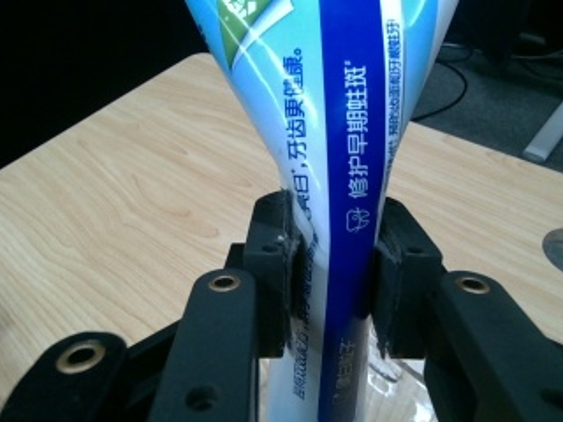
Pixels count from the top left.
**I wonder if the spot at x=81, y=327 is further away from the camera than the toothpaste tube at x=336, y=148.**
Yes.

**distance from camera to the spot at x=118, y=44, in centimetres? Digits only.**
72.9

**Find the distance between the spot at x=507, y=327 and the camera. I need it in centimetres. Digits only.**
5.9

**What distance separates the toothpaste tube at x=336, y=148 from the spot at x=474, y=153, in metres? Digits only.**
0.354

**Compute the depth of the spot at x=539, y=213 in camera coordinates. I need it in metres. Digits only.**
0.319

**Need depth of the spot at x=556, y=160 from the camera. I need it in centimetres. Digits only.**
120.7

